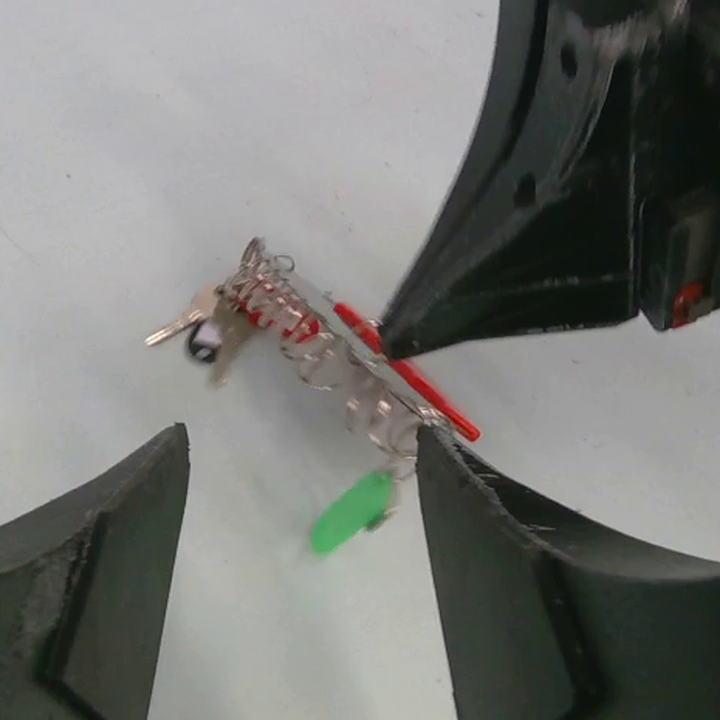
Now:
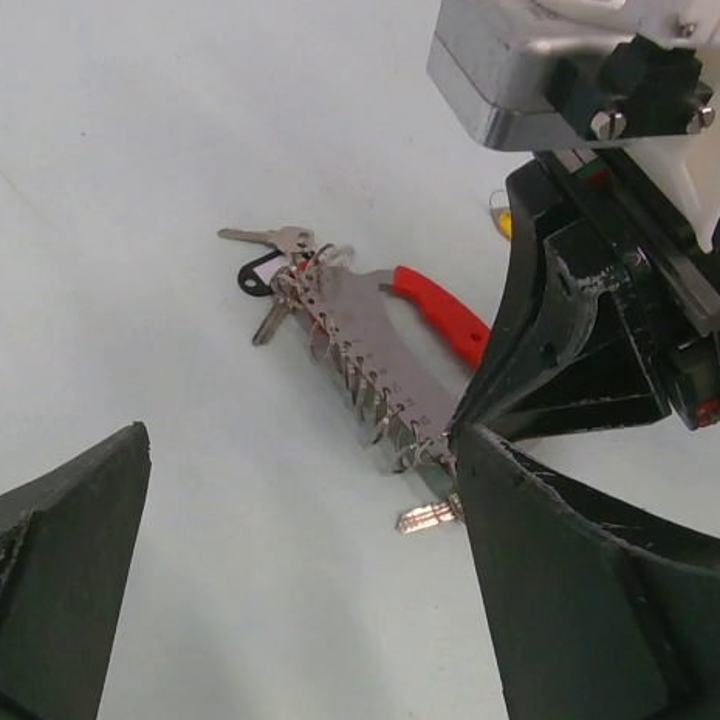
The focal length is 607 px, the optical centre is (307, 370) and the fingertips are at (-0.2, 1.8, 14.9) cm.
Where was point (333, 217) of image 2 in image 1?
[312, 245]
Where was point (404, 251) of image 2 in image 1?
[385, 276]
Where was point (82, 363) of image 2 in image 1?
[71, 399]
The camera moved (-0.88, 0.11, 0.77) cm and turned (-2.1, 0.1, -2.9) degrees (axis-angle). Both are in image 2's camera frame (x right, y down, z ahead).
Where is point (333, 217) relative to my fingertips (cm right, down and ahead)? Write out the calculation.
Match in image 1: (312, 245)
Lens distortion: small
Corrected for the turn = (312, 245) rotated by (2.1, -0.1, 2.9) degrees = (318, 222)
Shift in x = 318 - 333 = -15 px
Pixels from centre = 318 - 307 = 11 px
Depth = (focal length * move right - pixels from centre * move ahead) / shift = (607 * (-0.88) - 11 * 0.77) / (-15) = (-534.16 - 8.47) / (-15) = -542.63 / (-15) = 36.2 cm
Right of the camera = (x - centre x) * depth / focal length = (333 - 307) * 36.2 / 607 = 1.6 cm
Down from the camera = (y - centre y) * depth / focal length = (217 - 370) * 36.2 / 607 = -9.1 cm
From the fingertips = (right, down, depth) - fingertips = (1.6, -9.1, 36.2) - (-0.2, 1.8, 14.9) = (1.8, -10.9, 21.3) cm
Between the fingers? no
